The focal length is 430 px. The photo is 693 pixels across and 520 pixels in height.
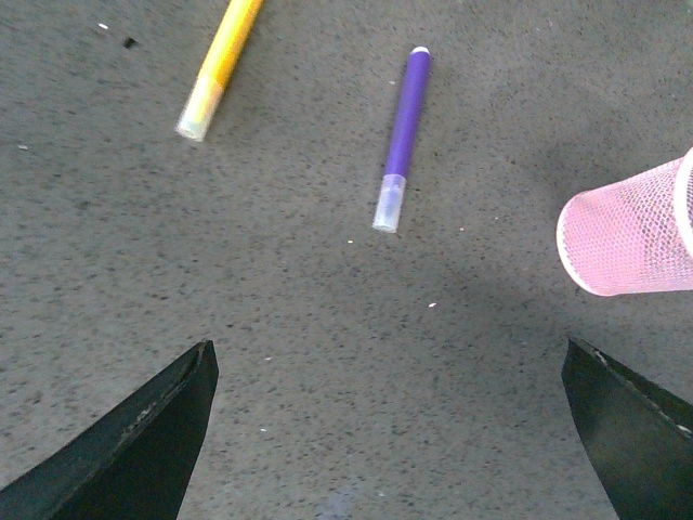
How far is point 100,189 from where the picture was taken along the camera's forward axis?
23.8 centimetres

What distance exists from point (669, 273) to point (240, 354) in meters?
0.240

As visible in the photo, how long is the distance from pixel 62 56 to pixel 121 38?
0.112 feet

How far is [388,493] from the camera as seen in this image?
0.251 m

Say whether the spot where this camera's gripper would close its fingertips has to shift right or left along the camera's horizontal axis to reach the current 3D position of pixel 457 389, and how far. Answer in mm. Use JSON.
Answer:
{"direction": "right", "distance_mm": 61}

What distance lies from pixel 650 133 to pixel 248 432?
382 mm

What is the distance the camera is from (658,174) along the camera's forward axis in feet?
0.818

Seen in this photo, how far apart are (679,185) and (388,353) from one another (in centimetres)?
18.1

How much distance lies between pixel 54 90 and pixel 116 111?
0.034 metres

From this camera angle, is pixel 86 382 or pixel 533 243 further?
pixel 533 243

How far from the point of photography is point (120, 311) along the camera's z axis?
231 mm

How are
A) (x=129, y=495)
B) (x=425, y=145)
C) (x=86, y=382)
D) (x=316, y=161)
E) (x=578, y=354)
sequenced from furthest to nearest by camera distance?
(x=425, y=145)
(x=316, y=161)
(x=86, y=382)
(x=578, y=354)
(x=129, y=495)

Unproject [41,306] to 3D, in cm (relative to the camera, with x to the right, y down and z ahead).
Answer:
(-15.8, 2.1, 22.3)

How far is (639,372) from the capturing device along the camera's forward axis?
309 millimetres

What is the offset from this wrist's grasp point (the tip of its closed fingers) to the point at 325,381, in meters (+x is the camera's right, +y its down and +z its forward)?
(-0.021, 0.046, 0.150)

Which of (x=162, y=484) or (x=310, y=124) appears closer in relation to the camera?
(x=162, y=484)

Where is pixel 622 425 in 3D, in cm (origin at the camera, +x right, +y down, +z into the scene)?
(5.3, 3.0, 8.2)

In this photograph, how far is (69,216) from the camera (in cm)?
23.2

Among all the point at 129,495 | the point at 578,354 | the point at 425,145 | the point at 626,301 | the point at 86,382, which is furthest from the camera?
the point at 626,301

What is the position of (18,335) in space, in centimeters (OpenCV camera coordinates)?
(-16.7, 3.5, 21.8)

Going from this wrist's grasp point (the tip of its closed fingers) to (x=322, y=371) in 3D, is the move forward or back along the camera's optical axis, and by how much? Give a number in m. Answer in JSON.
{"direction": "forward", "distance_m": 0.151}

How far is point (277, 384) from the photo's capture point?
0.805ft

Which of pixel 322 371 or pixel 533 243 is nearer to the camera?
pixel 322 371

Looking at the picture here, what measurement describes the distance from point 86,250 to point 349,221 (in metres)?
0.149

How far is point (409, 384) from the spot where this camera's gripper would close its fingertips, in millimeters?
172

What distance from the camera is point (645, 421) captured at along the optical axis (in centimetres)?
7.6

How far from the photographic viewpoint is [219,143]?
25.8 centimetres
